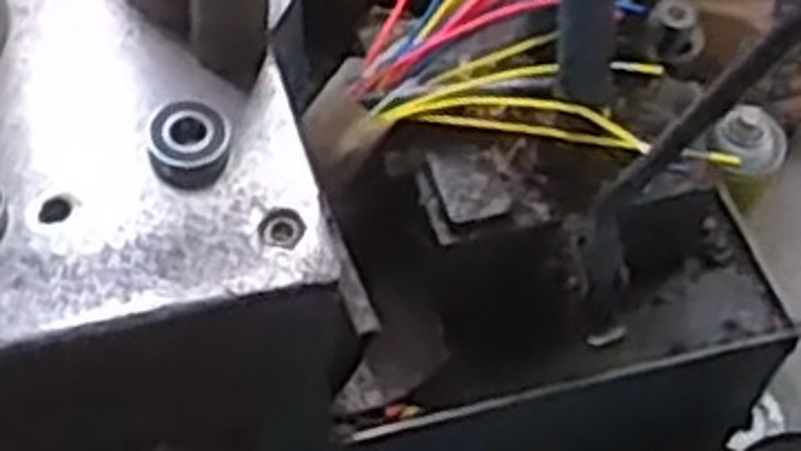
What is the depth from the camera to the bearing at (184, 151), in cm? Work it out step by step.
Edge pixels: (189, 100), (189, 191)
Real size parallel to the image plane ≈ 4.2 cm
Size in the image = 191 - 100 = 91 px
Focal length ≈ 1380 px
Distance = focal length × real size / size in the image = 1380 × 4.2 / 91 = 63.7 cm
